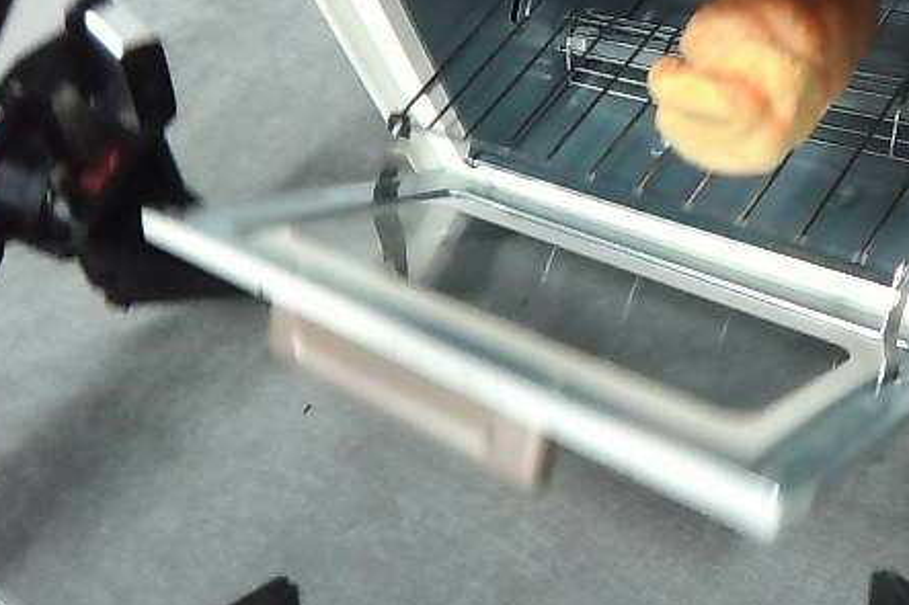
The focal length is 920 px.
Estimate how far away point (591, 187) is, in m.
0.470
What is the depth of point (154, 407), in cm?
50.3
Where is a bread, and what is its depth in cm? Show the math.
Position in the image: (776, 46)
Endpoints: (703, 6), (827, 105)
Apparent size = sqrt((827 - 703)**2 + (105 - 6)**2) = 159 px
Actual size ~ 5.8 cm
Distance from the camera = focal length * actual size / apparent size = 920 * 5.8 / 159 = 33.6 cm
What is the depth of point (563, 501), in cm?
40.0
